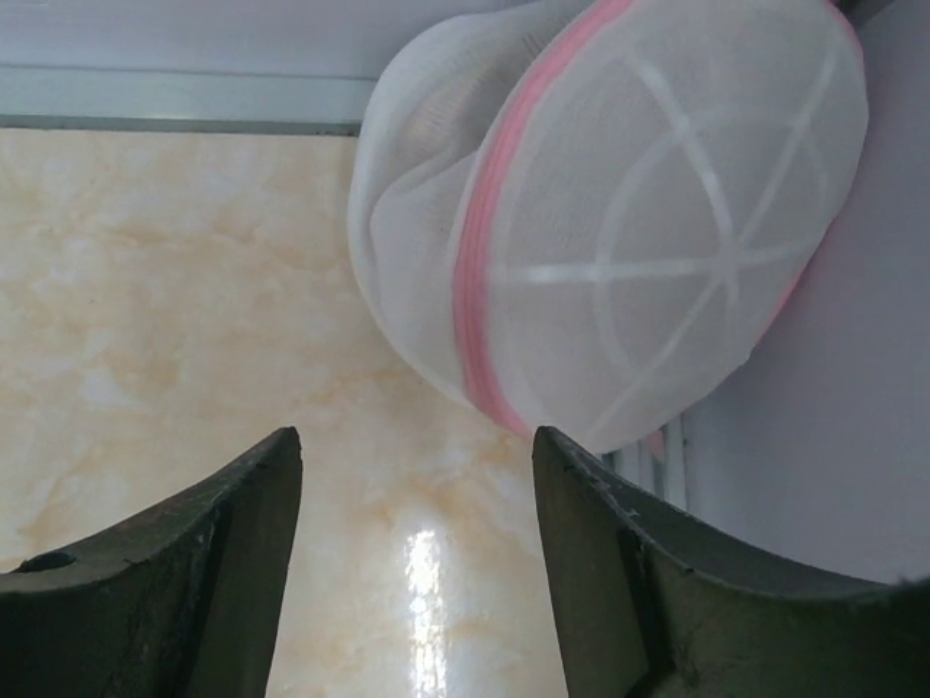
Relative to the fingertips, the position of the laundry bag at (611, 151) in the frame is higher.
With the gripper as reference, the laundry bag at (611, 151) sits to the right.
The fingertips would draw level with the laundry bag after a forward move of 66 millimeters.
